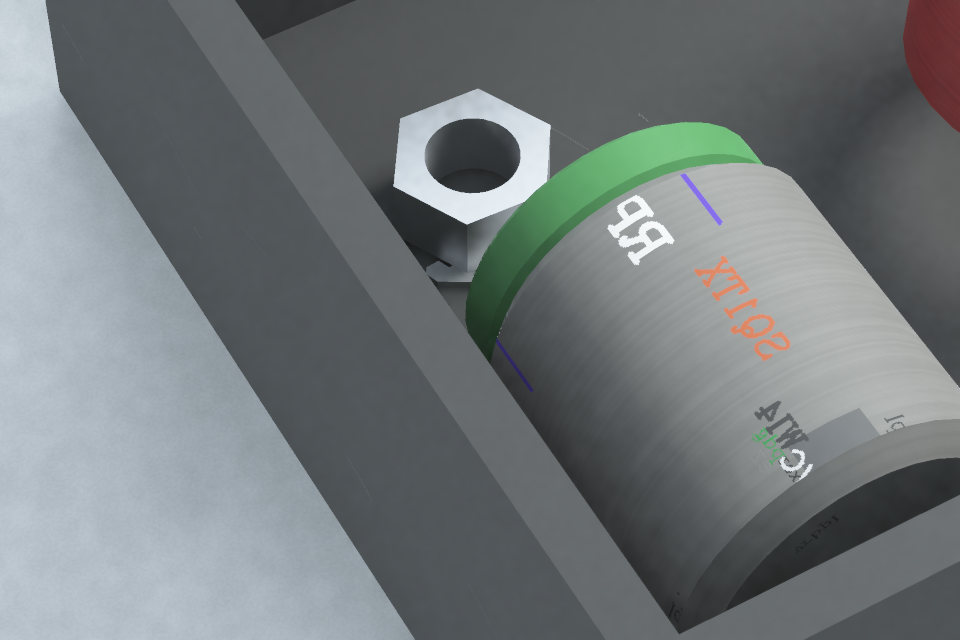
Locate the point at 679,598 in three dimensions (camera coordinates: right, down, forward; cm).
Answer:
(4.4, 6.1, 78.2)

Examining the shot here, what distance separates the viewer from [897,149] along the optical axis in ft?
3.055

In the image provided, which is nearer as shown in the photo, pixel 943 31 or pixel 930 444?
pixel 930 444

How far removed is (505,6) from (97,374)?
158 mm

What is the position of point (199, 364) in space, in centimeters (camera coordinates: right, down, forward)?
(-7.1, 1.1, 89.5)

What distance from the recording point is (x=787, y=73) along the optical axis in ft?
3.107

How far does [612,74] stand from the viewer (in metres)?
0.947

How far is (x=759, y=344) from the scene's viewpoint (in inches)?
30.90

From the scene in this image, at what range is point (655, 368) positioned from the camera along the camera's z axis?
790mm

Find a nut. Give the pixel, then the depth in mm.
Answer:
(462, 145), 917 mm

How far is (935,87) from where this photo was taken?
0.879 m

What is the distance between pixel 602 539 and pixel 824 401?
7.9 cm

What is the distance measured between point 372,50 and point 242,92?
6.47 inches

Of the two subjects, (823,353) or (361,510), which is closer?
(823,353)

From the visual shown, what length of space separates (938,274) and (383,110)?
153 millimetres

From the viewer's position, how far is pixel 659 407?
2.581 ft

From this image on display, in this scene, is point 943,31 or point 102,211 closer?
point 943,31

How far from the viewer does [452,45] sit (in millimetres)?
954
